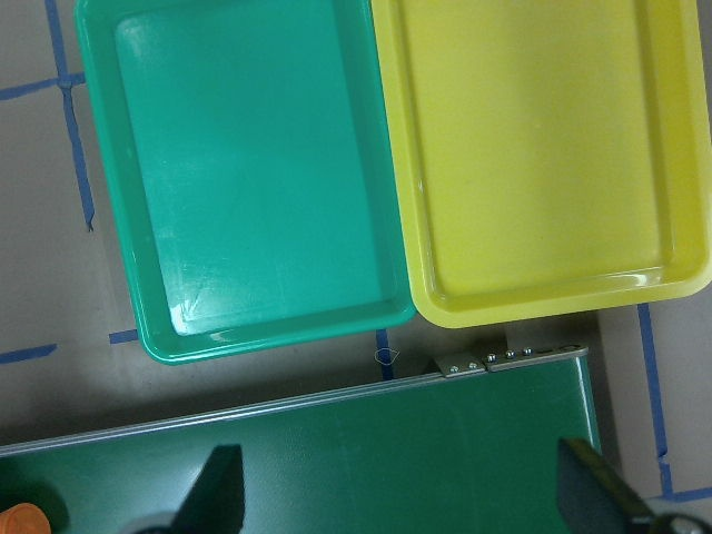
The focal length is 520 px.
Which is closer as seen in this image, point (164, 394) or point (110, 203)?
point (110, 203)

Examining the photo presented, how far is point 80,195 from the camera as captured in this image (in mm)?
469

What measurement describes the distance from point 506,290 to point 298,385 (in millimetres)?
207

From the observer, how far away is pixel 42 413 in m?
0.483

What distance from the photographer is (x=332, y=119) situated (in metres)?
0.457

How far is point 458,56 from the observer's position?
0.452 metres

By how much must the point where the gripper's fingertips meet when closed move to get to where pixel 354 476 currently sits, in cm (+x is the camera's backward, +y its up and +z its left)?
(-25.0, -10.9, 1.5)

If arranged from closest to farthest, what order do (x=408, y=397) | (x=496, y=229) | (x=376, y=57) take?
(x=408, y=397)
(x=376, y=57)
(x=496, y=229)

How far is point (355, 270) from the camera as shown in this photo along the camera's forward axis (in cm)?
46.5

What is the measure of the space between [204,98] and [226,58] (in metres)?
0.040

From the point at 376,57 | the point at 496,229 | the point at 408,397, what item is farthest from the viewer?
the point at 496,229

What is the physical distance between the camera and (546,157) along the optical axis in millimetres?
456

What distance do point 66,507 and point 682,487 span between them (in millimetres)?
537

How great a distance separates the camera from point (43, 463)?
410 mm

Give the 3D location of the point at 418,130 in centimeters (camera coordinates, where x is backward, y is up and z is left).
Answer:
(-45.6, 12.0, -5.3)

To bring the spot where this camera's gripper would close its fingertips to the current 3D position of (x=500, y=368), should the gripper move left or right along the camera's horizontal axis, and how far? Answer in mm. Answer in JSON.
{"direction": "right", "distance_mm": 98}

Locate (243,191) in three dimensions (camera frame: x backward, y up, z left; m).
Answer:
(-0.463, 0.067, 0.103)

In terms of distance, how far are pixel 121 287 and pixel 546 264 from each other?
1.264ft

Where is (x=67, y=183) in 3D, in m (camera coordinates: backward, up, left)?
(-0.469, 0.076, 0.264)

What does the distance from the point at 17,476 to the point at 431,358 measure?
0.355m

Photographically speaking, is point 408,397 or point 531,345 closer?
point 408,397

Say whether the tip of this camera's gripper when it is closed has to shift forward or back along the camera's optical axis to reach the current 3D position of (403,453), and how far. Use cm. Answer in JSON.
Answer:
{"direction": "forward", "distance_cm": 24.8}

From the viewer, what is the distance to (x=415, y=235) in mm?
435

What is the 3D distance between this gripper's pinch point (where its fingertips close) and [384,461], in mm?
267

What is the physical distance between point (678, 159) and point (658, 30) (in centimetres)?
11.2

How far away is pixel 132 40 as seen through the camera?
0.456m

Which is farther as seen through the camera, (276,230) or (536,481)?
(276,230)
